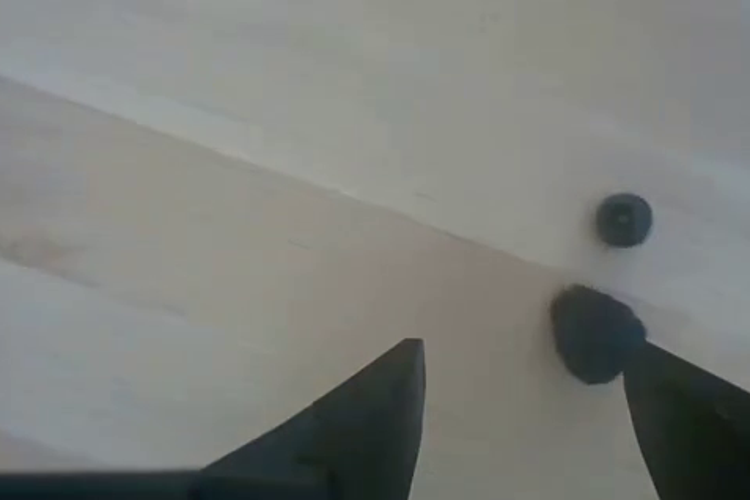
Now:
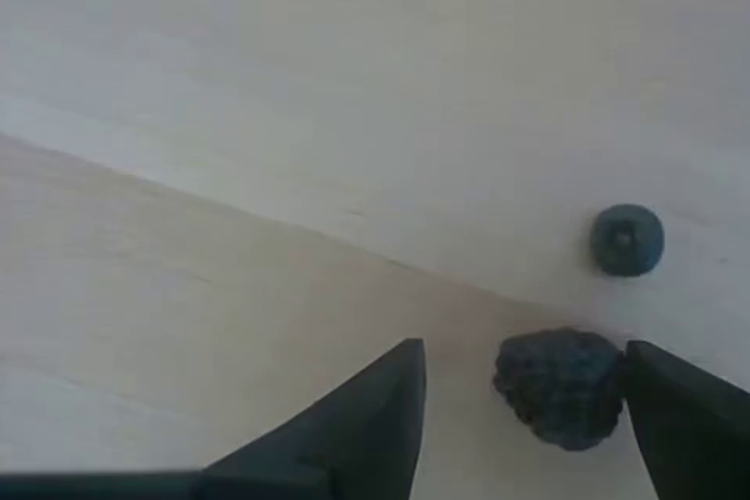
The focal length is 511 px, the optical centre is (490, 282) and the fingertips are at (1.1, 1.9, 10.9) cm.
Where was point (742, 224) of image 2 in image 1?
[710, 209]
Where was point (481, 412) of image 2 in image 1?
[513, 348]
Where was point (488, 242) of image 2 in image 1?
[519, 219]
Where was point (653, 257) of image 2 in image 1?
[644, 232]
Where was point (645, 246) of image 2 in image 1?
[639, 224]
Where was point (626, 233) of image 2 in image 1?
[625, 215]
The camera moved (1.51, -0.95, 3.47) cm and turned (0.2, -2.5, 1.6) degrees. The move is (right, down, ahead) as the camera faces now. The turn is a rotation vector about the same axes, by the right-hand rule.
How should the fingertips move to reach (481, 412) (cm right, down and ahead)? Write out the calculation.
In image 1: (513, 348)
Lens distortion: small
Corrected for the turn = (513, 348) rotated by (-0.2, 2.5, -1.6) degrees = (537, 349)
Parallax in y = 349 − 412 = -63 px
Pixels from centre = 349 − 282 = 67 px
Depth = (focal length × move down − pixels from centre × move ahead) / parallax = (511 × (-0.95) − 67 × 3.47) / (-63) = (-485.45 − 232.49) / (-63) = -717.94 / (-63) = 11.4 cm
Right of the camera = (x − centre x) × depth / focal length = (481 − 490) × 11.4 / 511 = -0.2 cm
Down from the camera = (y − centre y) × depth / focal length = (412 − 282) × 11.4 / 511 = 2.9 cm
From the fingertips = (right, down, depth) − fingertips = (-0.2, 2.9, 11.4) − (1.1, 1.9, 10.9) = (-1.3, 1.0, 0.5) cm
Would closing now pinch that exact spot? maybe
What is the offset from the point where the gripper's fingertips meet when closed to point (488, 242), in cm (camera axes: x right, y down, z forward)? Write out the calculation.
In image 1: (519, 219)
Lens distortion: small
Corrected for the turn = (519, 219) rotated by (-0.2, 2.5, -1.6) degrees = (540, 220)
Parallax in x = 540 − 488 = 52 px
Pixels from centre = 540 − 490 = 50 px
Depth = (focal length × move right − pixels from centre × move ahead) / parallax = (511 × 1.51 − 50 × 3.47) / 52 = (771.61 − 173.5) / 52 = 598.11 / 52 = 11.5 cm
Right of the camera = (x − centre x) × depth / focal length = (488 − 490) × 11.5 / 511 = 0.0 cm
Down from the camera = (y − centre y) × depth / focal length = (242 − 282) × 11.5 / 511 = -0.9 cm
From the fingertips = (right, down, depth) − fingertips = (0.0, -0.9, 11.5) − (1.1, 1.9, 10.9) = (-1.1, -2.8, 0.6) cm
Would closing now pinch that exact spot? no
